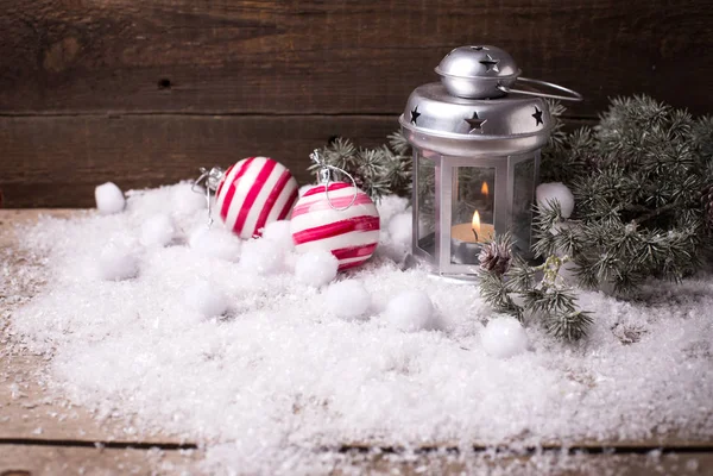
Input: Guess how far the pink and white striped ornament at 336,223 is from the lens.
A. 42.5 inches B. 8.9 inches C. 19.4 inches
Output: A
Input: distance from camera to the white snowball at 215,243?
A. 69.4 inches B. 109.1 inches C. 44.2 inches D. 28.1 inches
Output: C
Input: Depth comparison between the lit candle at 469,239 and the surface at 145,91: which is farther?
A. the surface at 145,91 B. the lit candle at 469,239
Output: A
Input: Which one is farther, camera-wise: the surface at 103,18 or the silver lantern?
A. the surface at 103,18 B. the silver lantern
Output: A
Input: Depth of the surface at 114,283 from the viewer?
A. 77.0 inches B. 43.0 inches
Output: B
